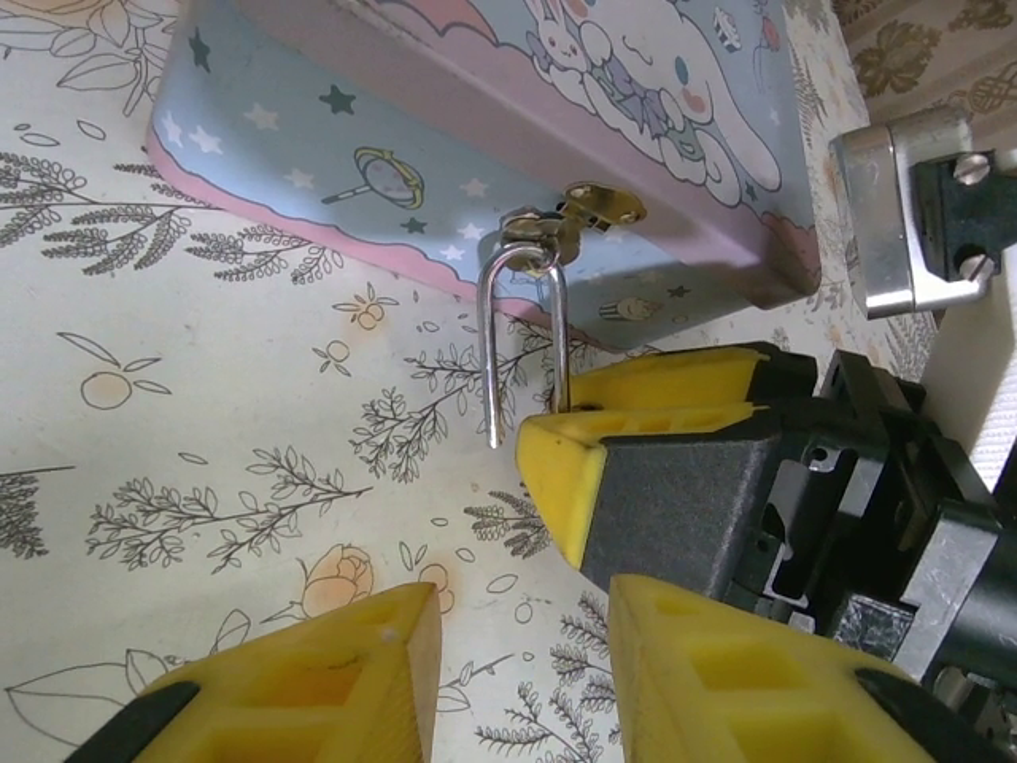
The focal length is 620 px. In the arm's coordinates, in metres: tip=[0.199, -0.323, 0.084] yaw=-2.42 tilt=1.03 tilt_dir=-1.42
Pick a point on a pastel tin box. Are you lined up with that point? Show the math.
Pastel tin box: at (479, 127)
Where the gripper would land if lowered vertically: (327, 611)
Offset right in the image ≈ -0.010 m, after correcting for the viewing angle (in raw pixels, the point is right of the landing spot)
Offset up in the image ≈ 0.086 m
Image right, in the arm's axes = (cos(yaw), sin(yaw)) = (cos(-2.42), sin(-2.42)) = (-0.751, -0.661)
Image up, in the arm's axes = (-sin(yaw), cos(yaw)) = (0.661, -0.751)
Move = offset right · image right + offset up · image up = -0.010 · (-0.751, -0.661) + 0.086 · (0.661, -0.751) = (0.064, -0.058) m
Goal = tip + move = (0.199, -0.323) + (0.064, -0.058) = (0.263, -0.381) m
Distance to move = √(0.064² + (-0.058)²) = 0.086 m
Lined up (within 0.02 m)? 0.086 ≥ 0.02, so no
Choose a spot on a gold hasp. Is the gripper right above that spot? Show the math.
Gold hasp: at (595, 209)
Where the gripper would land if lowered vertically: (327, 611)
Offset right in the image ≈ 0.026 m
Offset up in the image ≈ 0.085 m
Image right, in the arm's axes = (cos(yaw), sin(yaw)) = (cos(-2.42), sin(-2.42)) = (-0.751, -0.661)
Image up, in the arm's axes = (-sin(yaw), cos(yaw)) = (0.661, -0.751)
Move = offset right · image right + offset up · image up = 0.026 · (-0.751, -0.661) + 0.085 · (0.661, -0.751) = (0.037, -0.081) m
Goal = tip + move = (0.199, -0.323) + (0.037, -0.081) = (0.236, -0.404) m
Distance to move = √(0.037² + (-0.081)²) = 0.089 m
Lined up (within 0.02 m)? 0.089 ≥ 0.02, so no
